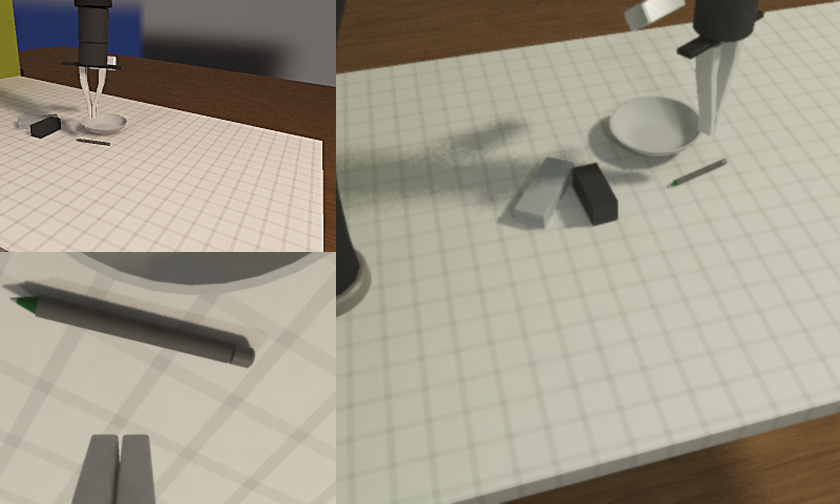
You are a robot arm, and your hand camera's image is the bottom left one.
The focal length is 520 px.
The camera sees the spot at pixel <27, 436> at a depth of 0.215m.
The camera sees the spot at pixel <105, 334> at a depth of 0.187m.
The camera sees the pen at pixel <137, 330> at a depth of 0.177m.
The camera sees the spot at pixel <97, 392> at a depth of 0.202m.
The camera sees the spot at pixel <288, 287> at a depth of 0.175m.
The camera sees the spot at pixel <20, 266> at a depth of 0.173m.
